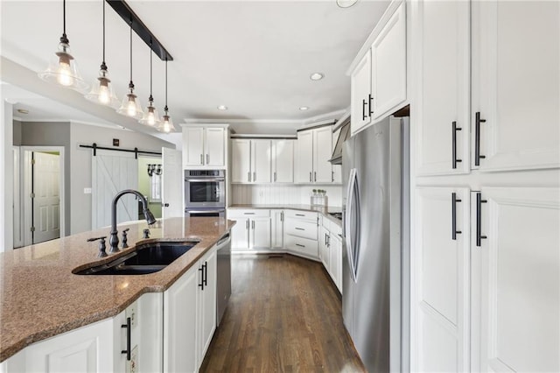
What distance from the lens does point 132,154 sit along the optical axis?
536cm

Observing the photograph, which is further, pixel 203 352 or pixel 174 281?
pixel 203 352

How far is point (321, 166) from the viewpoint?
401cm

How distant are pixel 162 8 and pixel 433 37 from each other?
1.75m

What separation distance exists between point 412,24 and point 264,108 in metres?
2.81

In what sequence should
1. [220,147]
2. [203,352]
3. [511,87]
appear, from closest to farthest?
[511,87], [203,352], [220,147]

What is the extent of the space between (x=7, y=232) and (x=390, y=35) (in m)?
4.70

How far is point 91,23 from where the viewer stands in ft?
5.90

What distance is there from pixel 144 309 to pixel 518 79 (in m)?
1.58

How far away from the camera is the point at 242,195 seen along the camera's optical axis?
4727 millimetres

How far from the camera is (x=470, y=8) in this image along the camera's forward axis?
2.80 ft

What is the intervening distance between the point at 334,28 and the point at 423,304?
2.00 metres

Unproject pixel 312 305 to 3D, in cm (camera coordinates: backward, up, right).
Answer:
(-243, -127, 35)

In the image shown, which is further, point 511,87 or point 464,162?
point 464,162

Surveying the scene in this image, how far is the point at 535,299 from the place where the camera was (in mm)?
649

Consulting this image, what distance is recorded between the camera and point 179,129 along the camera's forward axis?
16.9 ft

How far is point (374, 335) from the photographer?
142cm

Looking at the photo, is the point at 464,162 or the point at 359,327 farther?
the point at 359,327

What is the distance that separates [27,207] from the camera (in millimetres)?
4539

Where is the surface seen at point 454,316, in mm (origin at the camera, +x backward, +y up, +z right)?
(-938, -538, 723)

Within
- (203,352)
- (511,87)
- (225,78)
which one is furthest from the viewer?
(225,78)

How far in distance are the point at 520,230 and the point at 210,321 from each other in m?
1.85

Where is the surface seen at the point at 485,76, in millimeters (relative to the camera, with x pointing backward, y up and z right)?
(-792, 384, 718)
